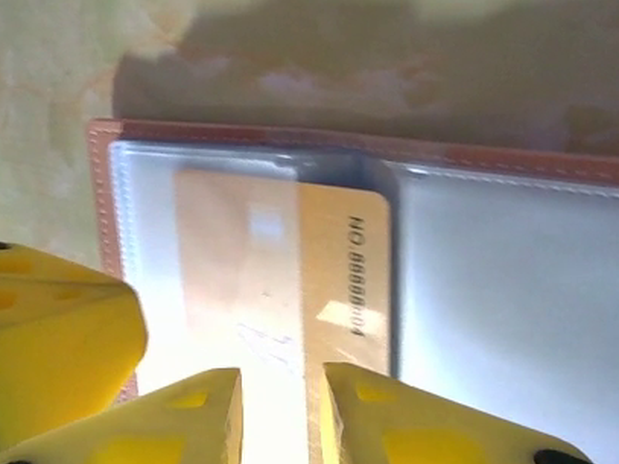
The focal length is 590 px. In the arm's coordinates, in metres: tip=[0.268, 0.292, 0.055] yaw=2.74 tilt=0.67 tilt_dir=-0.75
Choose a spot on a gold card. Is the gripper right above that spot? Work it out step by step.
Gold card: pixel (285, 260)
Where the gripper would land: (368, 322)
Gap right in the picture: about -0.019 m
Gap up in the picture: about 0.009 m
Picture right, in the arm's axes = (cos(yaw), sin(yaw)) = (cos(2.74), sin(2.74)) = (-0.920, 0.391)
Picture up, in the arm's axes = (-sin(yaw), cos(yaw)) = (-0.391, -0.920)
Move = gap right * picture right + gap up * picture up = -0.019 * (-0.920, 0.391) + 0.009 * (-0.391, -0.920) = (0.014, -0.016) m
Goal = tip + move = (0.268, 0.292) + (0.014, -0.016) = (0.282, 0.276) m
Distance to move = sqrt(0.014^2 + (-0.016)^2) = 0.021 m
Lined up (within 0.02 m)? 0.021 >= 0.02, so no
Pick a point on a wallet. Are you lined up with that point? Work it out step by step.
Wallet: pixel (561, 294)
Where the gripper would land: (368, 322)
Gap right in the picture: about 0.033 m
Gap up in the picture: about 0.014 m
Picture right, in the arm's axes = (cos(yaw), sin(yaw)) = (cos(2.74), sin(2.74)) = (-0.920, 0.391)
Picture up, in the arm's axes = (-sin(yaw), cos(yaw)) = (-0.391, -0.920)
Move = gap right * picture right + gap up * picture up = 0.033 * (-0.920, 0.391) + 0.014 * (-0.391, -0.920) = (-0.036, 0.000) m
Goal = tip + move = (0.268, 0.292) + (-0.036, 0.000) = (0.232, 0.292) m
Distance to move = sqrt((-0.036)^2 + 0.000^2) = 0.036 m
Lined up (within 0.02 m)? 0.036 >= 0.02, so no
